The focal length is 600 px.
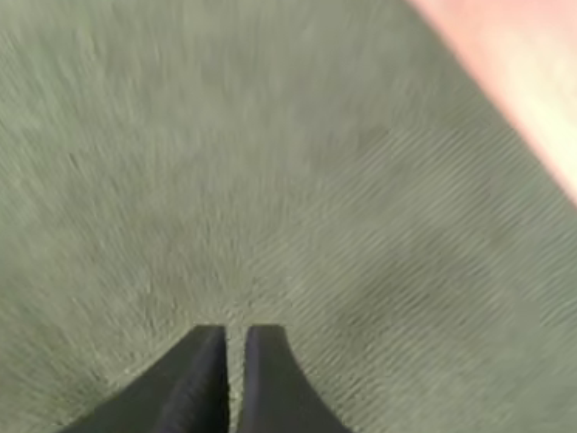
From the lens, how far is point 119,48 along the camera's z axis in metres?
0.223

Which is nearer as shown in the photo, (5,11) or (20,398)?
(20,398)

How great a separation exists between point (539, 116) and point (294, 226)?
0.113m

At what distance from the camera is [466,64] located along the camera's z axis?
243 mm

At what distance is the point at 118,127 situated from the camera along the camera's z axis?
0.215 m

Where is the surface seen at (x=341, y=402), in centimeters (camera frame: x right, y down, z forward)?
(1.8, 6.2, 20.2)

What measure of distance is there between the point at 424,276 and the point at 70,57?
15.2 centimetres

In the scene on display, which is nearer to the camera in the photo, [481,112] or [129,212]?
[129,212]

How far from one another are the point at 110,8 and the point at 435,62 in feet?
0.423

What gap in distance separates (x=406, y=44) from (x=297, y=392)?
18.5 centimetres

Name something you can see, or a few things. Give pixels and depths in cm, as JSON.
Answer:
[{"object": "towel", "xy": [107, 93], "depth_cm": 21.8}]

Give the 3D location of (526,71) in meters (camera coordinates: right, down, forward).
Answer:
(0.100, -0.061, 0.246)

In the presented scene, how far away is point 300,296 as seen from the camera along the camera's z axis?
210 mm

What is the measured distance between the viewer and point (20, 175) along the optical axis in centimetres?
20.6

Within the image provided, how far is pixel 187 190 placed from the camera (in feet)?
0.700

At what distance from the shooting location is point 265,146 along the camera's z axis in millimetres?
222

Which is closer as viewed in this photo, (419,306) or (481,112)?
(419,306)

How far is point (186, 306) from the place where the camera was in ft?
0.667
